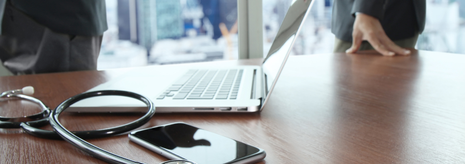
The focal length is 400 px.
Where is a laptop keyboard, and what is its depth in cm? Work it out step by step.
Pixel: (206, 85)
Endpoints: (156, 97), (240, 80)
Size in pixels = √((240 − 156)² + (97 − 80)²) = 86 px
True size ≈ 11.5 cm
Distance = focal length × true size ÷ size in pixels = 400 × 11.5 ÷ 86 = 53.5 cm
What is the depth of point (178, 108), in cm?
45.1
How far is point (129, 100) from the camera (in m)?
0.465
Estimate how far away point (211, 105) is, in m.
0.452
